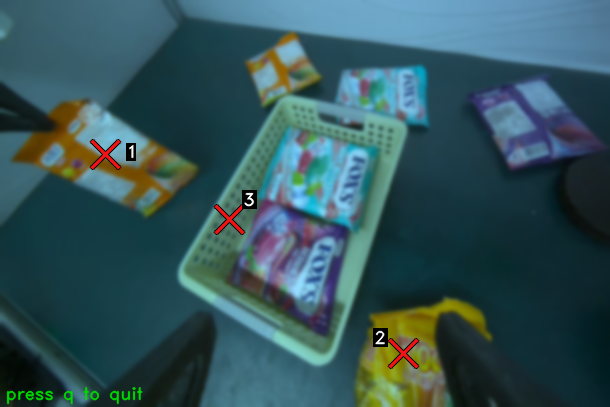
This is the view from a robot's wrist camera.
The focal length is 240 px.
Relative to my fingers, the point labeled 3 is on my left.
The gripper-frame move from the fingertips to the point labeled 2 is 85 mm right, 163 mm down and 88 mm forward.
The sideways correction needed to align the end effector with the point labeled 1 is 313 mm left.
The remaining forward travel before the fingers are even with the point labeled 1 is 260 mm.
